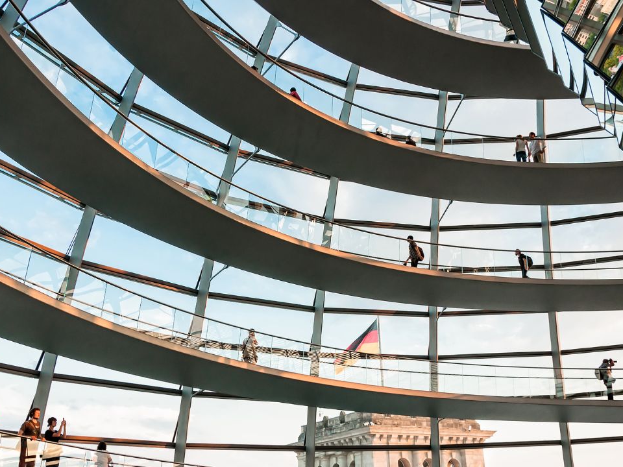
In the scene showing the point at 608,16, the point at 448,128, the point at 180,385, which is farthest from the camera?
the point at 448,128

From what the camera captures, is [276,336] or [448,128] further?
[448,128]

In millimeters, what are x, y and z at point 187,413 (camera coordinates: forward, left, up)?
(17322, 3386, -4906)

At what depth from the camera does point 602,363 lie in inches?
819

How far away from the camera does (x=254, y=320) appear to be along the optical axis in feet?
65.0

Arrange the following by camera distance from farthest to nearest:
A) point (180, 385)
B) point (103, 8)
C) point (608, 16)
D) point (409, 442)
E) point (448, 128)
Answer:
point (448, 128) > point (409, 442) > point (180, 385) > point (103, 8) > point (608, 16)

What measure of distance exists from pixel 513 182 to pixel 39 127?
14.4 m

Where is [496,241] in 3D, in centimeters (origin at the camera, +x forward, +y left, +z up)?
(2382, -678, -30)

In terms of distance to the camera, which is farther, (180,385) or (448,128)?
(448,128)

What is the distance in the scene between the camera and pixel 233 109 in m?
17.3

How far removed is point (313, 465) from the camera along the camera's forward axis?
19.1 metres

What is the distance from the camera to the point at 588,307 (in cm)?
2123

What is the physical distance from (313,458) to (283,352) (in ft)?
12.2

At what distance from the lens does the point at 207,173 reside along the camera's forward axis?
17.8 metres

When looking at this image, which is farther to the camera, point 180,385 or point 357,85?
point 357,85

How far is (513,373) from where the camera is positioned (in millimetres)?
19723

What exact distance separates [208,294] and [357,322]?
5.46m

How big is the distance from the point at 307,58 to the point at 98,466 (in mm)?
15429

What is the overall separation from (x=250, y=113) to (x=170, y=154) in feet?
8.00

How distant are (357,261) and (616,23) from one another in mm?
10046

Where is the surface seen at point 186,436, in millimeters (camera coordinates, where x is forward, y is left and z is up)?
(17104, 3361, -5455)

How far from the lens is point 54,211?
16073 millimetres

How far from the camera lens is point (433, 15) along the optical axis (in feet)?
65.6
